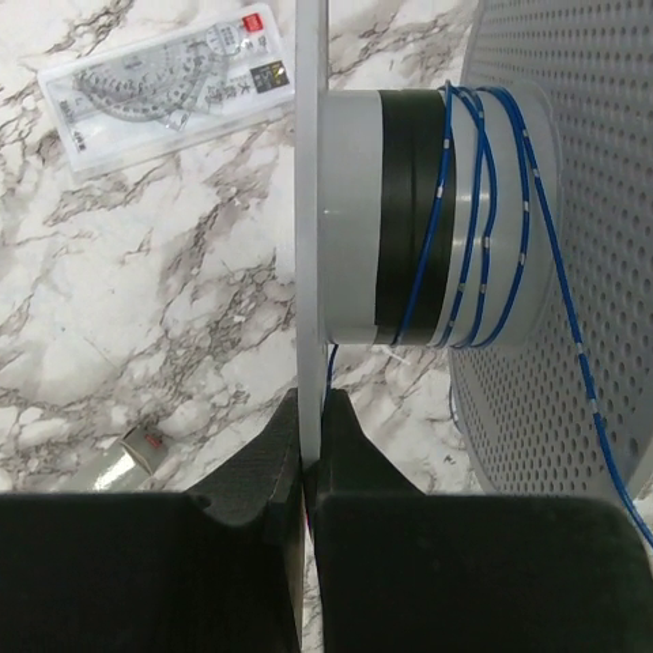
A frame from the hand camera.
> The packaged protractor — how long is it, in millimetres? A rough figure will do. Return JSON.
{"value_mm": 172}
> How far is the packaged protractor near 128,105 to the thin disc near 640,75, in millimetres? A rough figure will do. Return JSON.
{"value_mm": 375}
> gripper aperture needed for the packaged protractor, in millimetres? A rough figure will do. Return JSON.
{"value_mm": 79}
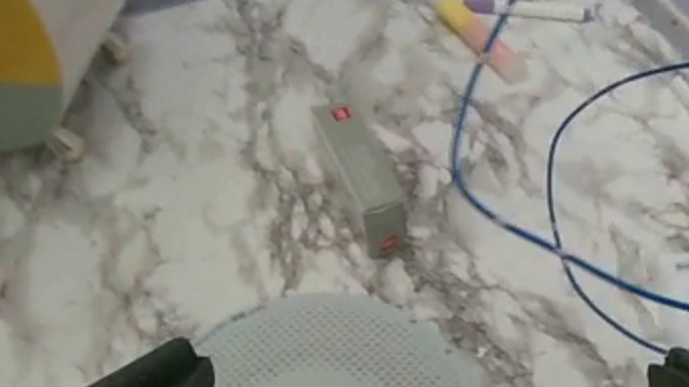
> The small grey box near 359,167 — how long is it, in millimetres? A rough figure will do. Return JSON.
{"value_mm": 122}
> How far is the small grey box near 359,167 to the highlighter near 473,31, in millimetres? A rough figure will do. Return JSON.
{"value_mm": 235}
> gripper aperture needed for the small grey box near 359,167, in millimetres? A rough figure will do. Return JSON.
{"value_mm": 41}
